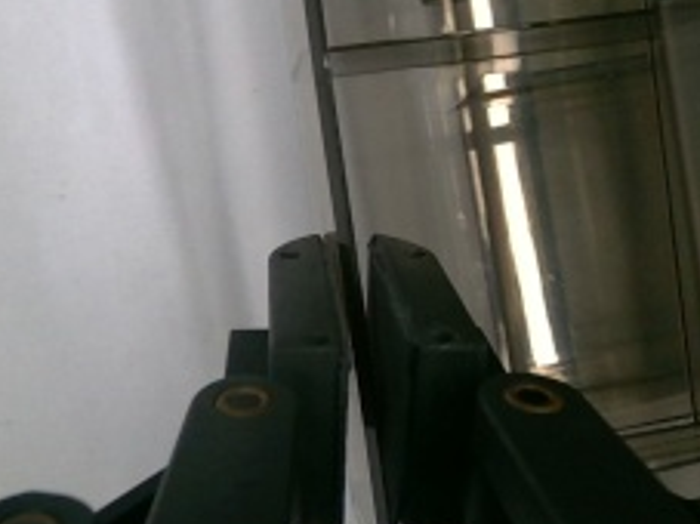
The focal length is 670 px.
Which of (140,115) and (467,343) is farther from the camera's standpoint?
(140,115)

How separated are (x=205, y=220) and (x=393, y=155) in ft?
0.152

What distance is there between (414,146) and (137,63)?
6.7cm

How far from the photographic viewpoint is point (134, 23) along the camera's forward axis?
146mm

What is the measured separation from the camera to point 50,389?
0.149m

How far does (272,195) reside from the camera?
0.154 metres

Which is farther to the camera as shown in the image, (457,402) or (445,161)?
(445,161)

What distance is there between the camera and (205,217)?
152 millimetres

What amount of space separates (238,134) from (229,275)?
3.3 cm

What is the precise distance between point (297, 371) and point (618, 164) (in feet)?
0.386

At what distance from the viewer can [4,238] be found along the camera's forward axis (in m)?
0.145

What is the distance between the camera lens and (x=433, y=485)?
0.258ft

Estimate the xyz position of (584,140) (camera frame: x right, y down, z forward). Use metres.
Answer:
(0.054, -0.029, 0.162)

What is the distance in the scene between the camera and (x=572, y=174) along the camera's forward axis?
0.164 metres

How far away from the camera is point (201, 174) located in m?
0.151

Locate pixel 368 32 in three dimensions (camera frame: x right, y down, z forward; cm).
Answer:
(0.4, -5.3, 15.3)

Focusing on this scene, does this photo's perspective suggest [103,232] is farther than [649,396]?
No
